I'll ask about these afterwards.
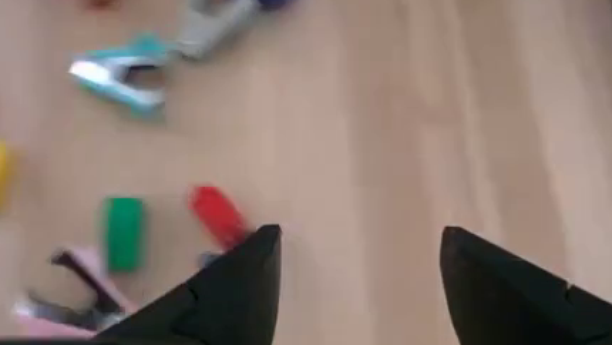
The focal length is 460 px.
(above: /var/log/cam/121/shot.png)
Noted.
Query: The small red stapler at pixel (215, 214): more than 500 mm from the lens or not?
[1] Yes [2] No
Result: [2] No
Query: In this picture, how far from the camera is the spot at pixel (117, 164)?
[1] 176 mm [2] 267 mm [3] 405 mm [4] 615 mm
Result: [2] 267 mm
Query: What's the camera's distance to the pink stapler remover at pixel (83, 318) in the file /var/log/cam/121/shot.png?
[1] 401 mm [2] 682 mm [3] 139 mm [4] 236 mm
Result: [4] 236 mm
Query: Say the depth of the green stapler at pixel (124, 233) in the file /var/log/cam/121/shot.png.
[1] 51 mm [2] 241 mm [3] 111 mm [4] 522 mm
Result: [2] 241 mm
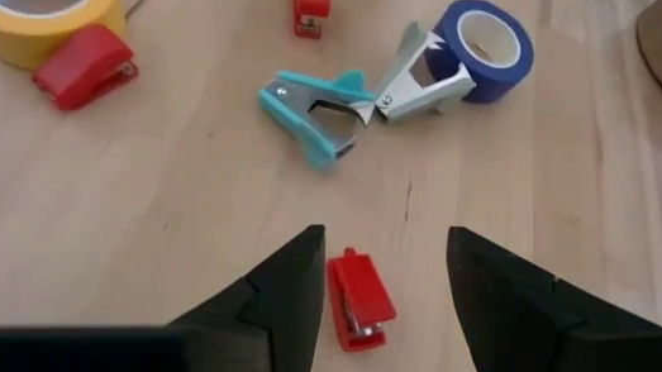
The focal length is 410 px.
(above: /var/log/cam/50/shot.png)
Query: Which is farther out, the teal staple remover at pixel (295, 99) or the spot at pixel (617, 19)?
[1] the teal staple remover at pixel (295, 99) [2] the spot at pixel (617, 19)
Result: [2] the spot at pixel (617, 19)
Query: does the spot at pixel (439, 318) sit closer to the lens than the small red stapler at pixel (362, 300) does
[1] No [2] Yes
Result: [1] No
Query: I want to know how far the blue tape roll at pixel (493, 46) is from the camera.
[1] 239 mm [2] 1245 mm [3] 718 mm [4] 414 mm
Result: [1] 239 mm
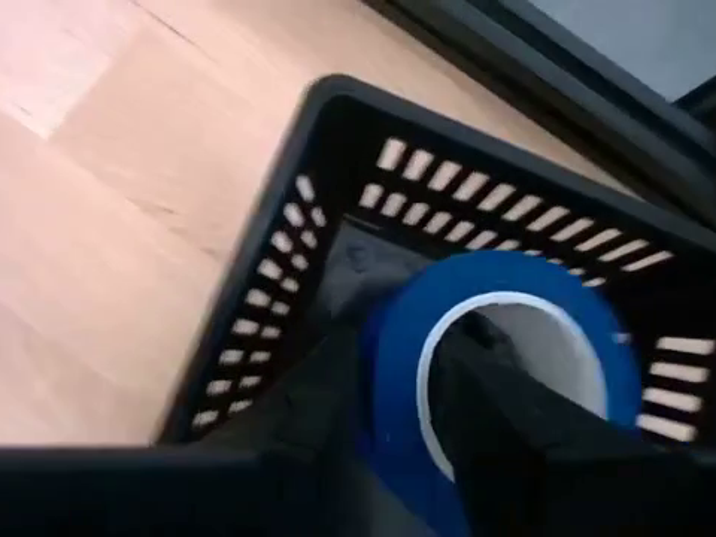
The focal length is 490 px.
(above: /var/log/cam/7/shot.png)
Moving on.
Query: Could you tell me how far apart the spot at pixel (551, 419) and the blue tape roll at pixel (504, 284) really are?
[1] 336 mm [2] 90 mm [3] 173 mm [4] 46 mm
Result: [4] 46 mm
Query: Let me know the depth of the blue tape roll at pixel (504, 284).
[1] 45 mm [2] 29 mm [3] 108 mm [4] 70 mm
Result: [3] 108 mm
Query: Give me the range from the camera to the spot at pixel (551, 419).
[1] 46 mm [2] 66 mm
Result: [2] 66 mm
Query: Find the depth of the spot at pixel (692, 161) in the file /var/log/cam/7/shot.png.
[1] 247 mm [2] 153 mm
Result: [2] 153 mm
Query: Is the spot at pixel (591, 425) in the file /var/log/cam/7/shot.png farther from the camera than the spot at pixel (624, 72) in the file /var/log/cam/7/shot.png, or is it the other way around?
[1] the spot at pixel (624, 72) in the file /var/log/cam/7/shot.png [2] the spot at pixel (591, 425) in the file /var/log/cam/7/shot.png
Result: [1] the spot at pixel (624, 72) in the file /var/log/cam/7/shot.png
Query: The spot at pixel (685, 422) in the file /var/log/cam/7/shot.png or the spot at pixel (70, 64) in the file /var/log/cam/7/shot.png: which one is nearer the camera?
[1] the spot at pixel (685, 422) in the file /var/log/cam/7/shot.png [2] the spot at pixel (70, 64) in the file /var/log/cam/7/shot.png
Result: [1] the spot at pixel (685, 422) in the file /var/log/cam/7/shot.png
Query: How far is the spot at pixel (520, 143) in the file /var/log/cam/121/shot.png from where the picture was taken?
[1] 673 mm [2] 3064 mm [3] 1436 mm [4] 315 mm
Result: [4] 315 mm
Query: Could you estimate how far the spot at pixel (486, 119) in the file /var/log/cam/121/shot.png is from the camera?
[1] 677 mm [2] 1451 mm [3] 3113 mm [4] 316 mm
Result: [4] 316 mm
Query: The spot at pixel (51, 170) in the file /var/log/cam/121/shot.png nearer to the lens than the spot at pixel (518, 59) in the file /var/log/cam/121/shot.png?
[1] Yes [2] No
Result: [1] Yes
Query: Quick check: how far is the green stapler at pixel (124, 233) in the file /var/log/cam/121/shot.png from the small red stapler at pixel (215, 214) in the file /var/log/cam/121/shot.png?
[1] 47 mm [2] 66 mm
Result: [1] 47 mm
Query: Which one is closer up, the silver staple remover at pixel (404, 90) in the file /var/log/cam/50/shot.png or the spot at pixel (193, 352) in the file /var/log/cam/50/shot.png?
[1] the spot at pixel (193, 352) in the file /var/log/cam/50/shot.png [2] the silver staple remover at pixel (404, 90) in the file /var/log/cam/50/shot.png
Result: [1] the spot at pixel (193, 352) in the file /var/log/cam/50/shot.png
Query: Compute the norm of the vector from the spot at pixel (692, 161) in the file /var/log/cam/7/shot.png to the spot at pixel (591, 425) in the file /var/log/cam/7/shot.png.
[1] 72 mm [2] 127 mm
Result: [2] 127 mm
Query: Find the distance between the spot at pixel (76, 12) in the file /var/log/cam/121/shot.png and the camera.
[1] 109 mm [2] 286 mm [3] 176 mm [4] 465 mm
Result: [2] 286 mm
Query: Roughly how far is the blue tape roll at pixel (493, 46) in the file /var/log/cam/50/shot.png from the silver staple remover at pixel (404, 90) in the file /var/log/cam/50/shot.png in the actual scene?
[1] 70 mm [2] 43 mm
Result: [1] 70 mm
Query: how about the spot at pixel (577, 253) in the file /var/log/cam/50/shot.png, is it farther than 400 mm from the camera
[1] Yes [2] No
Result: [2] No
